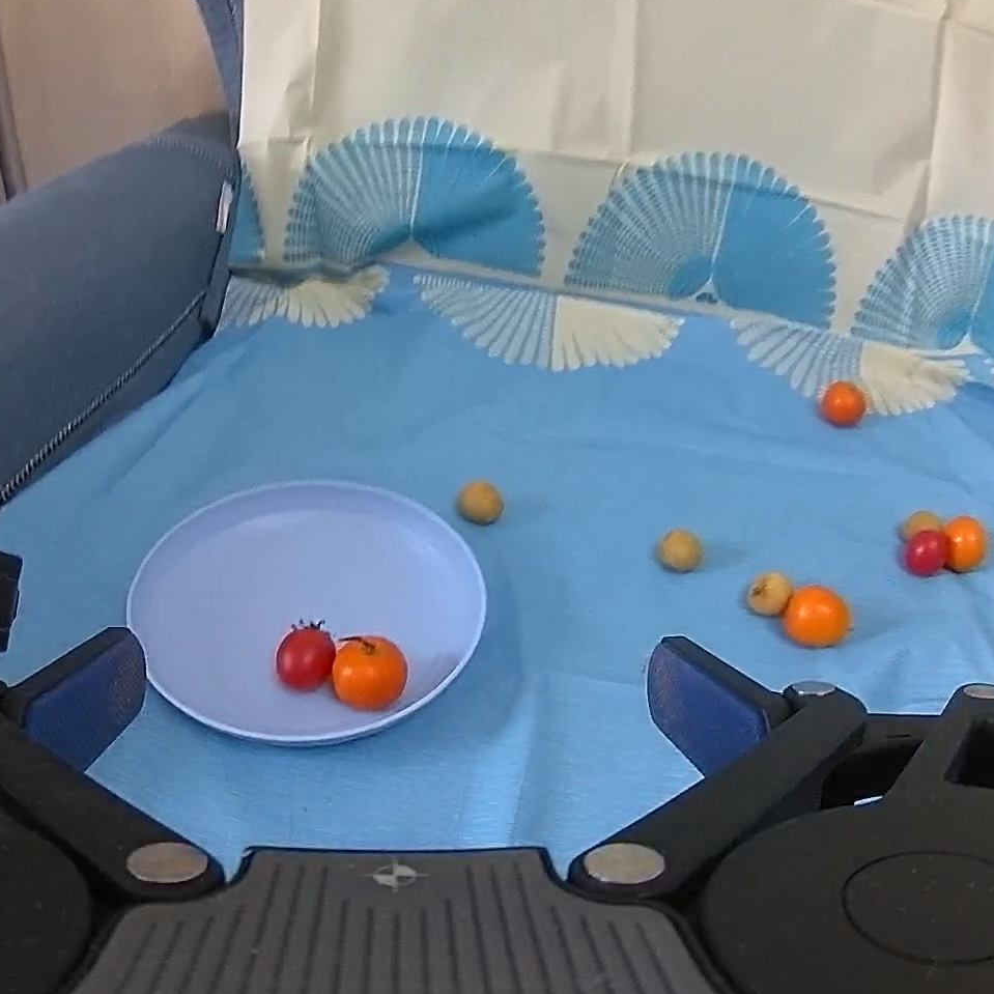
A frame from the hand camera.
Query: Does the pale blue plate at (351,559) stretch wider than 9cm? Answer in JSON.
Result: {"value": true}
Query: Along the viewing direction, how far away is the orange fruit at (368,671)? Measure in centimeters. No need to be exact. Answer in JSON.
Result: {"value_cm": 36}
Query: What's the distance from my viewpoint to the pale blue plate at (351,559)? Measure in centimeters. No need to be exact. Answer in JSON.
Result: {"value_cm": 46}
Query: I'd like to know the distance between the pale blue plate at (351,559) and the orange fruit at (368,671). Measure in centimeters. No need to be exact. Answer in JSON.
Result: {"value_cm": 10}
